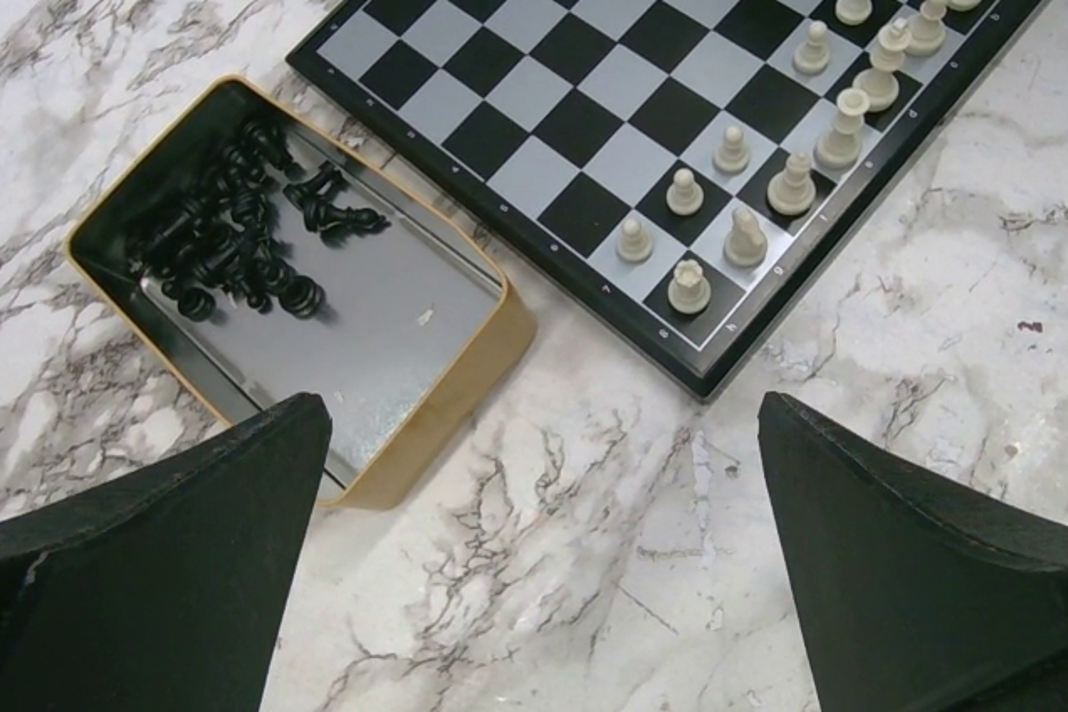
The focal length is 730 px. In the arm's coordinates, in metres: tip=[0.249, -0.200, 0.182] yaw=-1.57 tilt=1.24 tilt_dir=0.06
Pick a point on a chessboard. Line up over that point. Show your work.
Chessboard: pixel (571, 49)
Going straight down, the gripper lands at: (621, 504)
Error right in the image ~ -0.015 m
Error up in the image ~ 0.214 m
Image right, in the arm's axes = (cos(yaw), sin(yaw)) = (cos(-1.57), sin(-1.57)) = (0.001, -1.000)
Image up, in the arm's axes = (-sin(yaw), cos(yaw)) = (1.000, 0.001)
Move = error right * image right + error up * image up = -0.015 * (0.001, -1.000) + 0.214 * (1.000, 0.001) = (0.214, 0.015) m
New position = tip + move = (0.249, -0.200) + (0.214, 0.015) = (0.463, -0.185) m
Distance to move = sqrt(0.214**2 + 0.015**2) = 0.215 m
Lined up before the move (within 0.02 m)? 0.215 >= 0.02, so no
